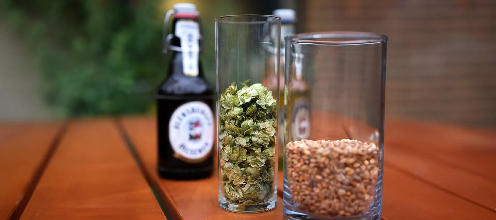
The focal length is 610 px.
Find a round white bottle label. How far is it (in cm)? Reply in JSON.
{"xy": [192, 131], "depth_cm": 74.1}
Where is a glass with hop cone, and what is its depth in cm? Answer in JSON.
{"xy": [246, 111], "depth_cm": 59.7}
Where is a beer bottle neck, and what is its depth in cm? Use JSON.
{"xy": [186, 45], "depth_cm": 76.8}
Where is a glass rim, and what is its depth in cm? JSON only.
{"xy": [337, 38], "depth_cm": 57.7}
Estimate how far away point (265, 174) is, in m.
0.61
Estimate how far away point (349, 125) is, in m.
0.58
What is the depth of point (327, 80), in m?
0.57
